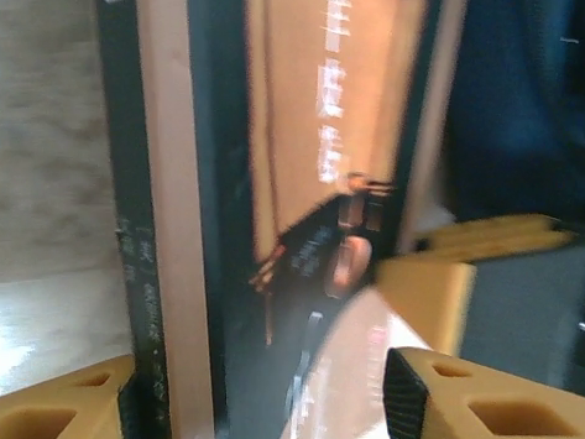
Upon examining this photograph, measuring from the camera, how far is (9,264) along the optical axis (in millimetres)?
106

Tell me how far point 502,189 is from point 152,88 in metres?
0.188

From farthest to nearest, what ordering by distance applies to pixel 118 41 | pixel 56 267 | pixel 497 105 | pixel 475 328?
pixel 497 105
pixel 475 328
pixel 56 267
pixel 118 41

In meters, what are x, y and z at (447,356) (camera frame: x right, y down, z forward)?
(0.027, 0.024, 0.087)

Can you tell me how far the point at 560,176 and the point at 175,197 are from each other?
18.1cm

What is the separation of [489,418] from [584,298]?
0.343 ft

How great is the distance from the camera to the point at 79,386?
0.249 ft

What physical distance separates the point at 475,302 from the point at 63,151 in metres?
0.128

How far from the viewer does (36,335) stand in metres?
0.116

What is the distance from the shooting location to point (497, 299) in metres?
0.158

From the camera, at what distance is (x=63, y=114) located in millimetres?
105

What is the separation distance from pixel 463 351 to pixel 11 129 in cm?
14.5

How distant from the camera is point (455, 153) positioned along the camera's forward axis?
0.222 metres

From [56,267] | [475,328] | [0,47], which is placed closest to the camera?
[0,47]

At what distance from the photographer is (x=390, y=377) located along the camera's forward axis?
93mm

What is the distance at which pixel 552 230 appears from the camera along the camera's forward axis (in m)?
0.179

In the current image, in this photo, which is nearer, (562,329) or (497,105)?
(562,329)

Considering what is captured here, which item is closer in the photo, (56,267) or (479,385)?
(479,385)

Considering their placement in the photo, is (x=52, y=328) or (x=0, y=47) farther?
(x=52, y=328)

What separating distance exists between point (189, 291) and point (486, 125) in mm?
165

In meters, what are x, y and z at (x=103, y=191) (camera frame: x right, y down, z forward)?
(-0.047, -0.007, 0.117)

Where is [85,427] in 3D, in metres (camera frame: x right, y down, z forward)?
(-0.028, 0.028, 0.065)

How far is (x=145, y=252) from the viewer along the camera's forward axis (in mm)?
70
